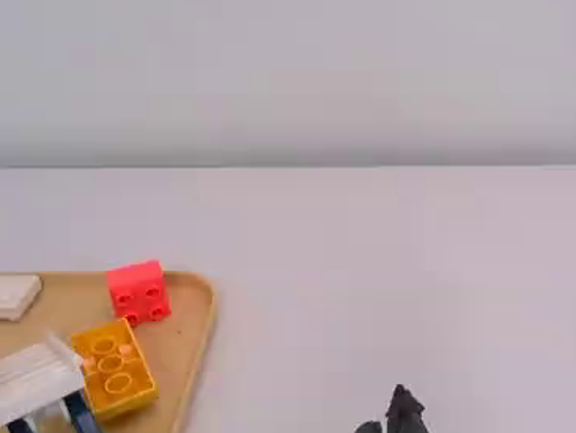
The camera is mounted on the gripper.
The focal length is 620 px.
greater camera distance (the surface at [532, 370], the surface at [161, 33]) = the surface at [161, 33]
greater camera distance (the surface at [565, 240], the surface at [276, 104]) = the surface at [276, 104]
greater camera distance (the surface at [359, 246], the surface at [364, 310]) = the surface at [359, 246]
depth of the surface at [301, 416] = 330 mm
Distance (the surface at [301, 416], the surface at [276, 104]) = 323 mm
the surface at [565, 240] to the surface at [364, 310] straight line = 173 mm
